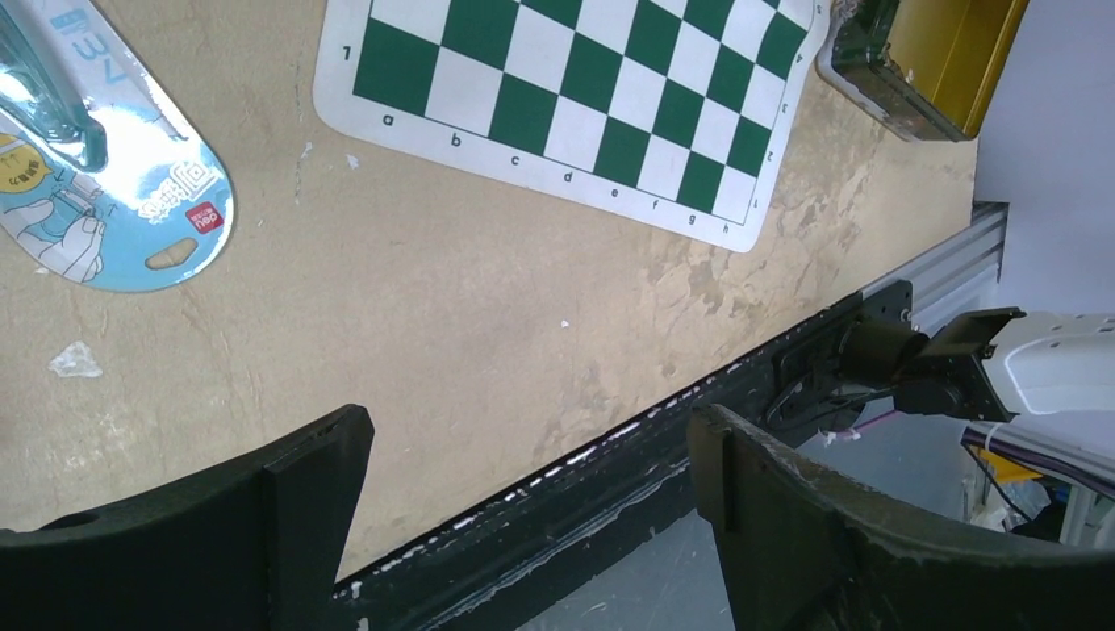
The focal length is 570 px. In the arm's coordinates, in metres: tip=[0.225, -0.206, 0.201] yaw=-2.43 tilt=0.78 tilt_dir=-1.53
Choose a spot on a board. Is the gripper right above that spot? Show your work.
Board: at (613, 104)
Where the gripper would land: (367, 292)
Error right in the picture ~ 0.157 m
Error up in the picture ~ 0.105 m
Picture right, in the arm's axes = (cos(yaw), sin(yaw)) = (cos(-2.43), sin(-2.43)) = (-0.757, -0.653)
Picture up, in the arm's axes = (-sin(yaw), cos(yaw)) = (0.653, -0.757)
Move = error right * picture right + error up * picture up = 0.157 * (-0.757, -0.653) + 0.105 * (0.653, -0.757) = (-0.050, -0.182) m
Target = tip + move = (0.225, -0.206) + (-0.050, -0.182) = (0.175, -0.388) m
Distance to move = sqrt((-0.050)**2 + (-0.182)**2) = 0.189 m
Lined up (within 0.02 m)? 0.189 >= 0.02, so no
